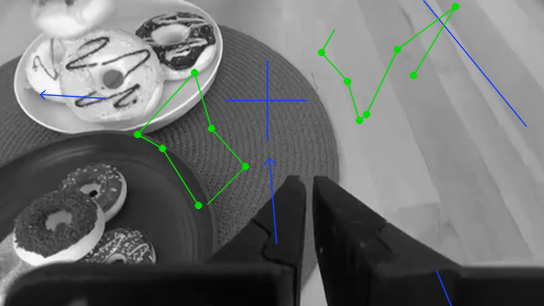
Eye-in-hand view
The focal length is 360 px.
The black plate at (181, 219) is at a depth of 258 mm.
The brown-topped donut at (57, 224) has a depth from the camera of 220 mm.
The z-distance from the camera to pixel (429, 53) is 369 mm.
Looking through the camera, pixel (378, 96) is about 338 mm away.
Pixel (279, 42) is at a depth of 384 mm.
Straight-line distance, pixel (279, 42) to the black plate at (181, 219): 223 mm.
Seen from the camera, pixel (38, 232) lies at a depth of 215 mm.
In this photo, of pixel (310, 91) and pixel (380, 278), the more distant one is pixel (310, 91).
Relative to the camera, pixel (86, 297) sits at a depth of 35 mm.
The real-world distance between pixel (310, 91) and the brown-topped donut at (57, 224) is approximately 233 mm.
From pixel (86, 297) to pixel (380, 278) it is 44 mm.
